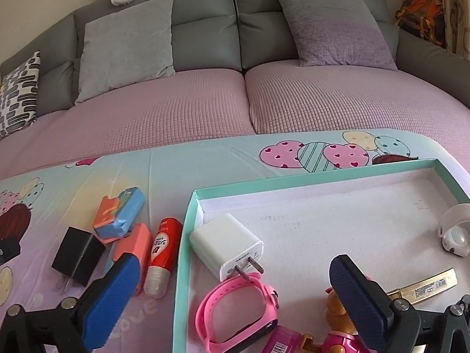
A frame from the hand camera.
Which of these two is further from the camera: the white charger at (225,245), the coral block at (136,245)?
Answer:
The coral block.
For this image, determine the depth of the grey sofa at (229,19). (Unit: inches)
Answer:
29.1 inches.
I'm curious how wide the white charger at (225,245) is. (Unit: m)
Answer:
0.052 meters.
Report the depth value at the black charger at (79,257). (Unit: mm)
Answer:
174 millimeters.
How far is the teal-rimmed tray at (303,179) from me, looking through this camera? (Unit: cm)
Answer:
20.9 centimeters.
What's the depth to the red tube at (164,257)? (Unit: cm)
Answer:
17.8 centimeters.
